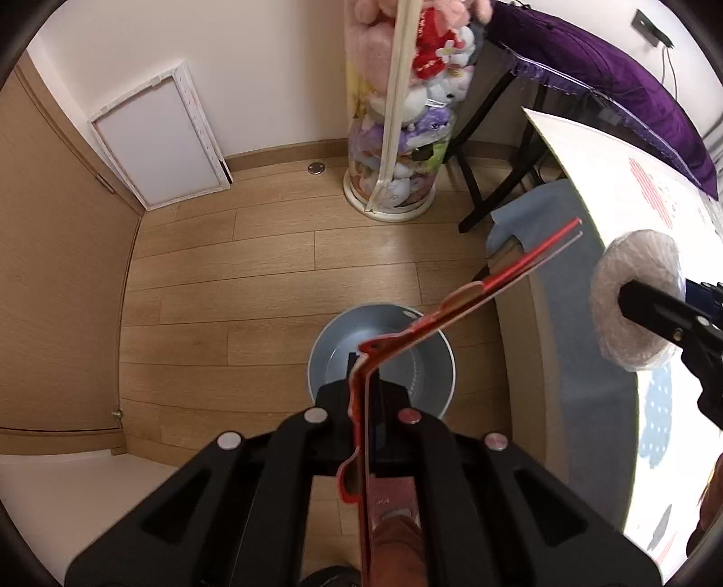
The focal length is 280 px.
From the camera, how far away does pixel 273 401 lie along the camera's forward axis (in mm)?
626

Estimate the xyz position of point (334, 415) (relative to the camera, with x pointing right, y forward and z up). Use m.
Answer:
(-0.009, 0.082, -0.039)

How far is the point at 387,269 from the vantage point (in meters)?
0.74

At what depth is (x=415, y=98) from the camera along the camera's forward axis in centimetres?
41.6

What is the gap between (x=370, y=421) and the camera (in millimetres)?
79

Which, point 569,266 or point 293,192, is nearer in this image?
point 569,266

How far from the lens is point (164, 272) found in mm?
726

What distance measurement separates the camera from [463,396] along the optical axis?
633 millimetres

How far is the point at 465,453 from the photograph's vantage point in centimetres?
6.7

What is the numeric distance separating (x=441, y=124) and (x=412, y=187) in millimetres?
216

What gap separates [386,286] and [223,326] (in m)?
0.45

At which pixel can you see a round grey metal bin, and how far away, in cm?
[431, 367], 50.7 cm

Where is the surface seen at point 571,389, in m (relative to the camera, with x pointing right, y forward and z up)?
(0.307, 0.307, -0.143)

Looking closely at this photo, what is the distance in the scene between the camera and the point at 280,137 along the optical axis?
0.76m

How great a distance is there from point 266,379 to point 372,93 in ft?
2.24

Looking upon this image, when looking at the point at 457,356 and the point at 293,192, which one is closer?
the point at 457,356

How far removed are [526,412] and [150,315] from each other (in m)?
1.03

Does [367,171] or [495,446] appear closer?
[495,446]
